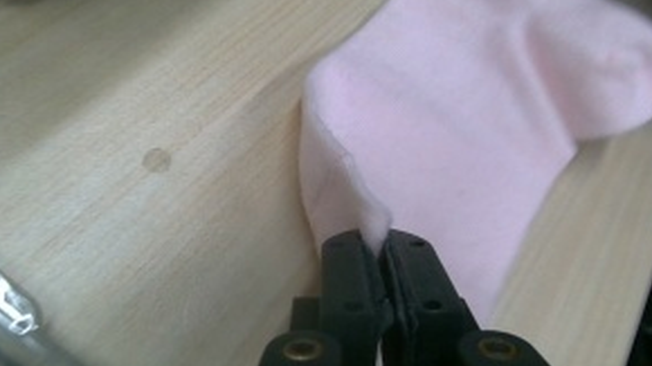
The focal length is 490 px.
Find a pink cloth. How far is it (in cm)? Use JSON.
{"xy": [500, 66], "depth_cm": 17.0}
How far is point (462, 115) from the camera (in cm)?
15.7
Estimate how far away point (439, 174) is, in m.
0.147
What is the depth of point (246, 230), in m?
0.120
